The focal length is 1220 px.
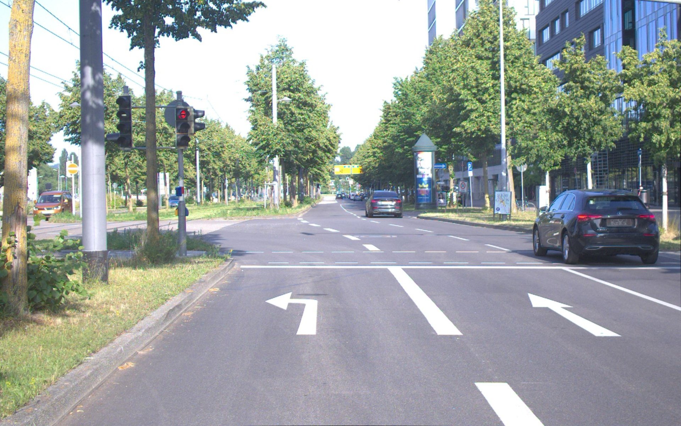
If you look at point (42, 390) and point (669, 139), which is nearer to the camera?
point (42, 390)

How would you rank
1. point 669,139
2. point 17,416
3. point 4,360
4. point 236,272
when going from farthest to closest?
point 669,139 → point 236,272 → point 4,360 → point 17,416

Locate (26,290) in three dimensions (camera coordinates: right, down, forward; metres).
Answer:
(-3.05, 0.79, 11.89)

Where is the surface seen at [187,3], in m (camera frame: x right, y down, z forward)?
(-2.95, -4.00, 23.86)

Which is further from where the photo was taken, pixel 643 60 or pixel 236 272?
pixel 643 60

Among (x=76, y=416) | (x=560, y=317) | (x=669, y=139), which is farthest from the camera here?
(x=669, y=139)

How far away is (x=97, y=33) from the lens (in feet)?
52.6

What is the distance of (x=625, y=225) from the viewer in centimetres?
2233

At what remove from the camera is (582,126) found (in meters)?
39.9

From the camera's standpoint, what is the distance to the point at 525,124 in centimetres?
4836

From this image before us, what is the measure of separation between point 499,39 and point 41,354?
48980mm

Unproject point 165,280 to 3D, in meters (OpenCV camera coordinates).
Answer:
(-2.46, 1.01, 17.27)

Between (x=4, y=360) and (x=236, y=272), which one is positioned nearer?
(x=4, y=360)

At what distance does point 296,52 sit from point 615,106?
41626 millimetres

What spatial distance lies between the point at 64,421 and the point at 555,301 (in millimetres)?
9656

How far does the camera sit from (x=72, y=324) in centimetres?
1168

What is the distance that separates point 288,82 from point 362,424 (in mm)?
69555

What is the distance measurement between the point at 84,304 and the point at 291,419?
251 inches

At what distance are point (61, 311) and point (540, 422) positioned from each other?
6174mm

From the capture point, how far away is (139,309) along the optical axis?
1314cm

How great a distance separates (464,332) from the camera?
12602 millimetres

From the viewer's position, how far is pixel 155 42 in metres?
23.3

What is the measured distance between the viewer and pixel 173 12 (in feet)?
68.9
